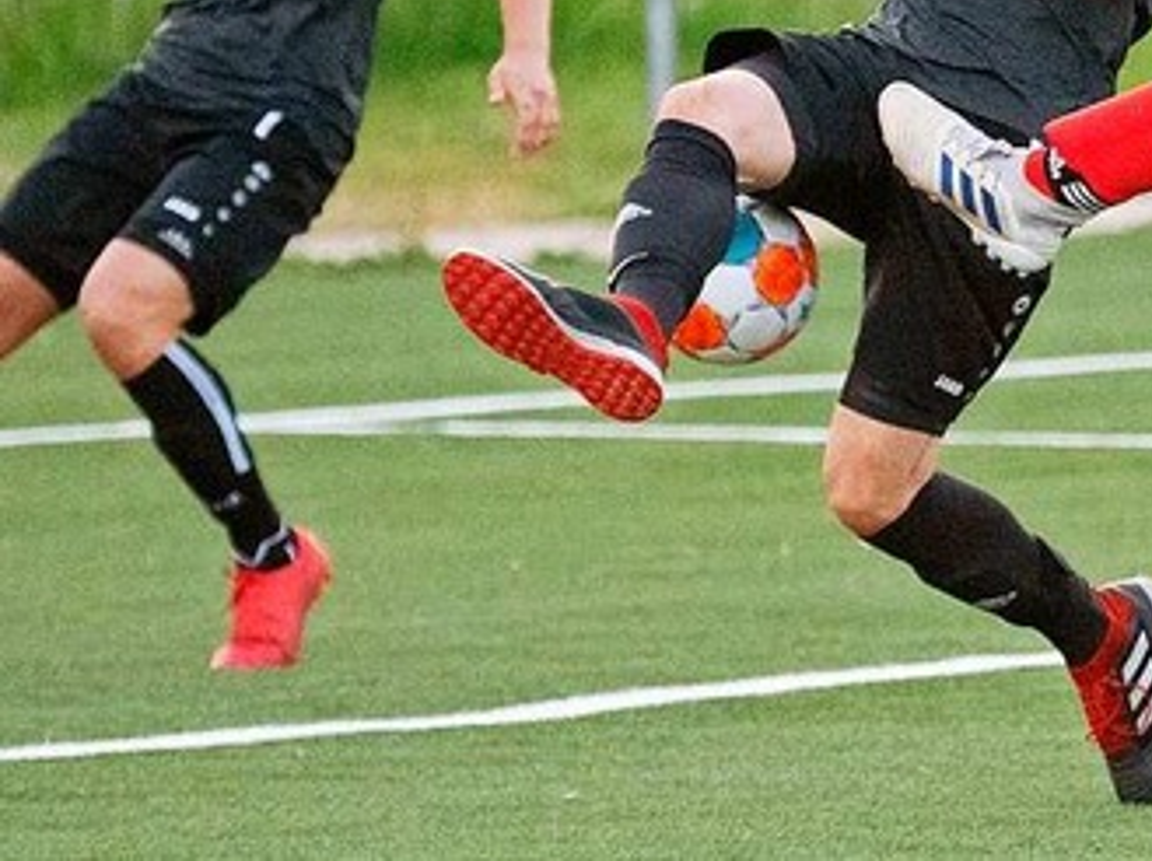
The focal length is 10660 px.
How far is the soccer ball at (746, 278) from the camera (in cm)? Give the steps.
Edge pixels: (790, 212), (715, 364)
Actual size: about 26.0 cm
Apparent size = sqrt((790 - 715)^2 + (364 - 212)^2) = 169 px
Depth = focal length * actual size / apparent size = 10660 * 26.0 / 169 = 1640.0 cm
